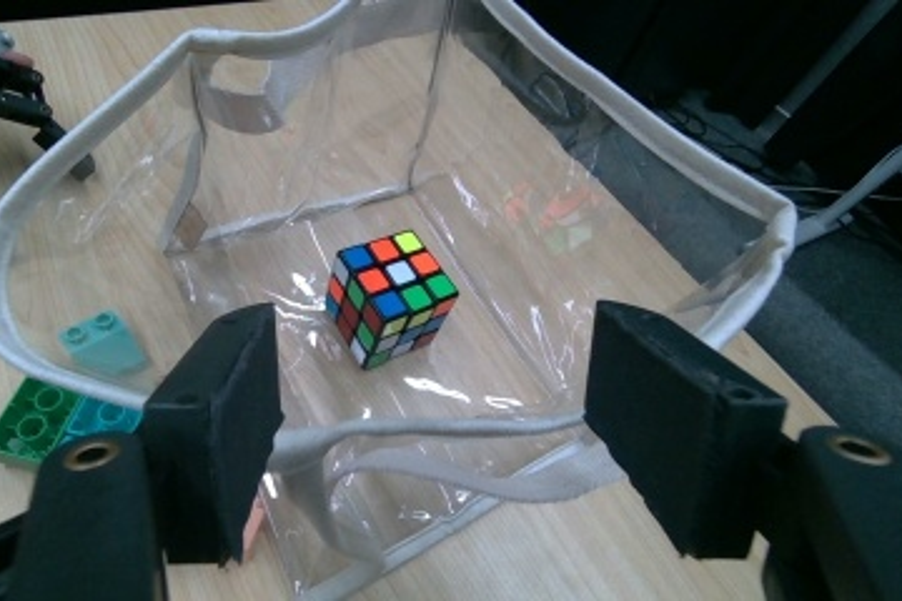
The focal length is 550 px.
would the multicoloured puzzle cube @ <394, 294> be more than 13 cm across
no
